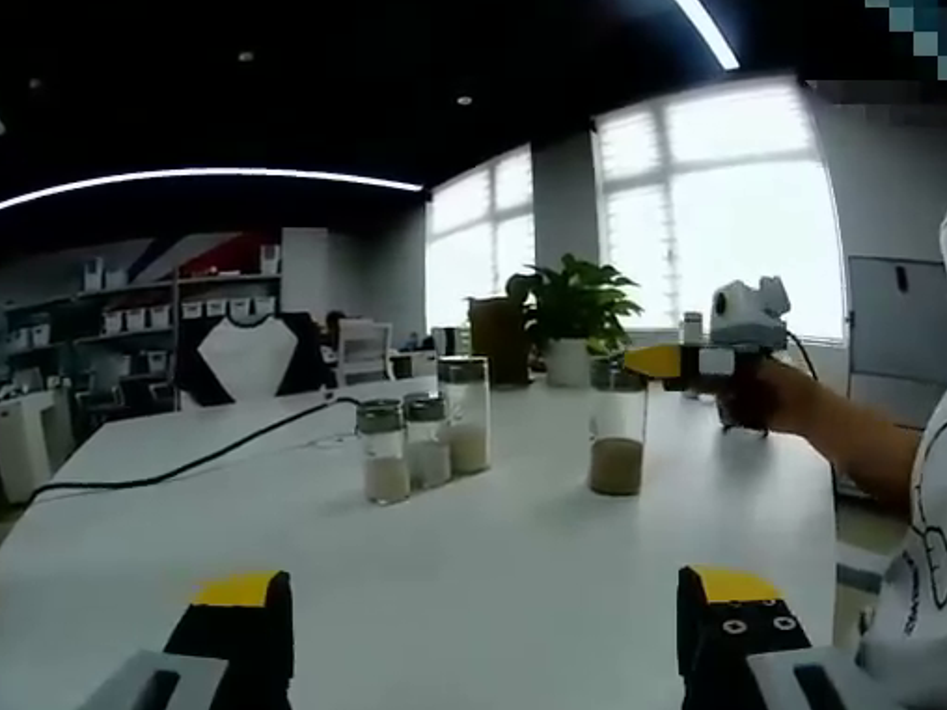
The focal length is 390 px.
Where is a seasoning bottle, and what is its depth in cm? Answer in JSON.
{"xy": [617, 388], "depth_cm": 33.0}
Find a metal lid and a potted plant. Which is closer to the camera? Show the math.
Metal lid: pixel (377, 416), depth: about 33.0 cm
Potted plant: pixel (576, 302), depth: about 101.0 cm
Compare the depths: 33.0 < 101.0
Closer to the camera: metal lid
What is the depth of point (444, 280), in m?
4.28
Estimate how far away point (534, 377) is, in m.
1.28
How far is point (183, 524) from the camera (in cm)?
26.0
